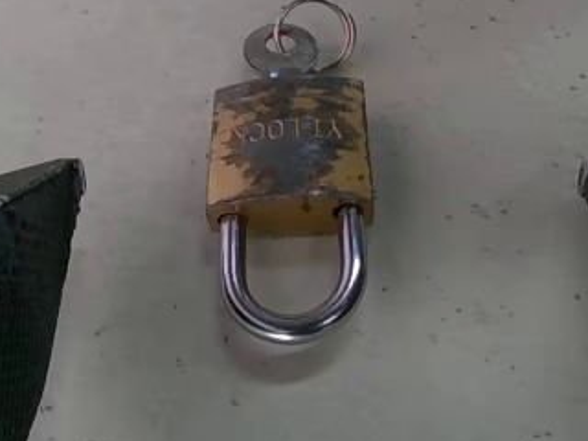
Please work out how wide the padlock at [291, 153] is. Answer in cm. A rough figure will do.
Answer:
Something like 2cm.
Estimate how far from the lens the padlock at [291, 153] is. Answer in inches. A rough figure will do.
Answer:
It's about 4in away.
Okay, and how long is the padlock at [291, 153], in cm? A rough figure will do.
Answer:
Estimated 4cm.
